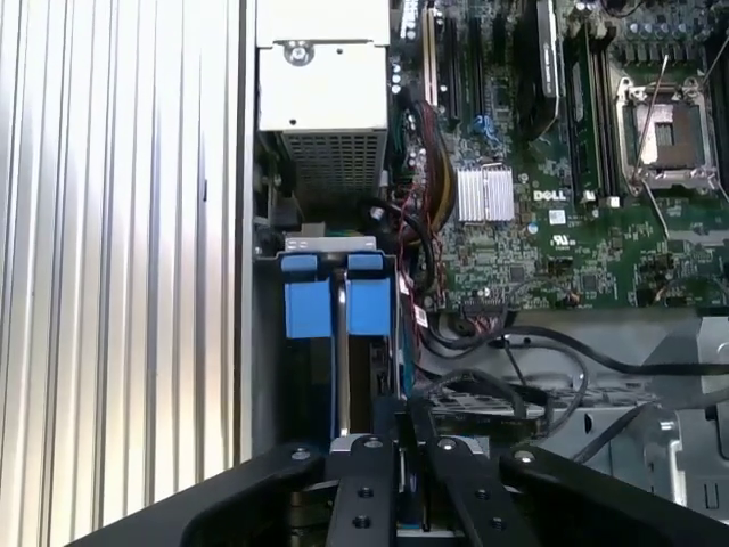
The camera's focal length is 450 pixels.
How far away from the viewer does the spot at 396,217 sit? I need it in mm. Its depth is about 290 mm.
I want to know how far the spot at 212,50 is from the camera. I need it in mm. The depth is 402 mm.
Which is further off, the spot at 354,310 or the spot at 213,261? The spot at 213,261 is the farther one.
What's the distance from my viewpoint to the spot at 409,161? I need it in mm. About 360 mm from the camera.
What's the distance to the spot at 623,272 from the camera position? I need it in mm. The depth is 365 mm.
